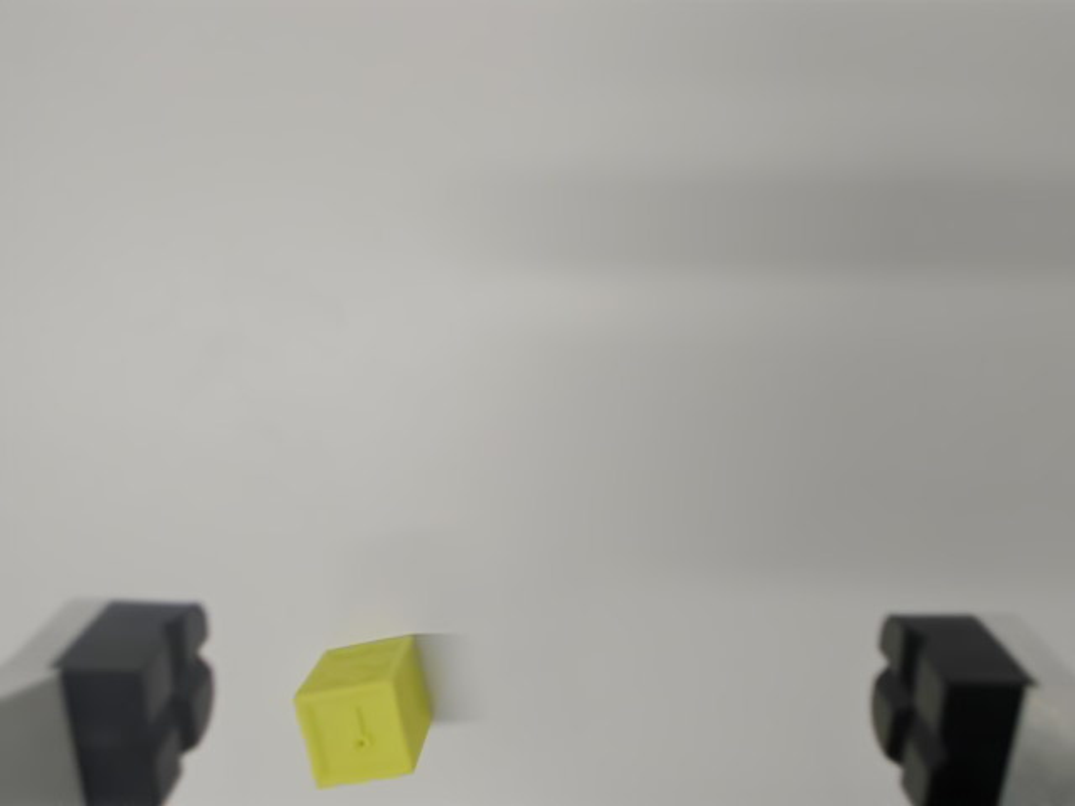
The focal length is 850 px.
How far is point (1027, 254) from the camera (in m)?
0.450
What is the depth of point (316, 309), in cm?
46.3
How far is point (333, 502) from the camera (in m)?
0.481
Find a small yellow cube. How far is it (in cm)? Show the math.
Location: (365, 712)
Opposite edges: (300, 726), (432, 699)
Apparent size = sqrt((432 - 300)^2 + (726 - 699)^2) = 135 px
True size: about 7.6 cm
Distance = focal length * true size / apparent size = 850 * 7.6 / 135 = 47.9 cm
